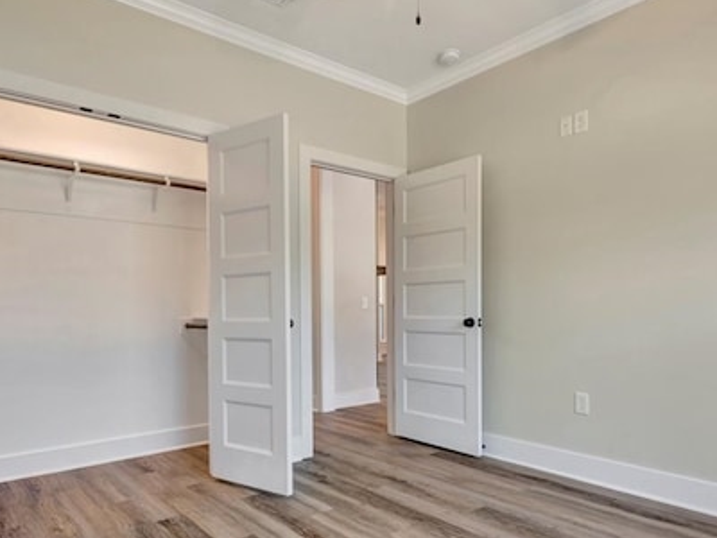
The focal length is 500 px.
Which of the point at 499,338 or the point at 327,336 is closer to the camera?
the point at 499,338

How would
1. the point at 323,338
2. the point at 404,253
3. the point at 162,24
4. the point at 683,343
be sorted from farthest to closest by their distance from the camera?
the point at 323,338
the point at 404,253
the point at 162,24
the point at 683,343

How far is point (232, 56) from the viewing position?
3.30m

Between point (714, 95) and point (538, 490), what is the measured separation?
2.25 m

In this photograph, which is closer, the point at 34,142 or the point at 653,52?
the point at 653,52

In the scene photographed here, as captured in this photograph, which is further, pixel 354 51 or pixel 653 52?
pixel 354 51

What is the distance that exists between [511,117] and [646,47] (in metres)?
0.86

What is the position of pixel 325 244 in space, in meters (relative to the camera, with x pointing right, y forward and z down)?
(-0.33, 5.14, -0.23)

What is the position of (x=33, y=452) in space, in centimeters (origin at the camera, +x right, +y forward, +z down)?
(-203, 308, 115)

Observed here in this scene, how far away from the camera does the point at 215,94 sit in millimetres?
3223

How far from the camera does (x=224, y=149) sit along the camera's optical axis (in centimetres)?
311

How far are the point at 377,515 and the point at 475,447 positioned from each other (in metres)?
1.14

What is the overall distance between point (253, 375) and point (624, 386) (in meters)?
2.12

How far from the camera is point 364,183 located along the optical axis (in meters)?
5.56

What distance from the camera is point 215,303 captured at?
3080 mm

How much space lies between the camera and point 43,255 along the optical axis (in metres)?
3.28

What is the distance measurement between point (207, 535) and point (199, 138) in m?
2.25

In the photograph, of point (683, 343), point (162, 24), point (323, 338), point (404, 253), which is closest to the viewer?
point (683, 343)

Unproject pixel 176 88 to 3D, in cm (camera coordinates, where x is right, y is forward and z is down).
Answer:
(-107, 307, -105)

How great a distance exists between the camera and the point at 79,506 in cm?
257

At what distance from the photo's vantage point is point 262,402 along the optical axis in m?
2.79

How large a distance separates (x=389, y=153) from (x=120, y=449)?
9.70 ft

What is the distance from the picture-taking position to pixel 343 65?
3719 mm
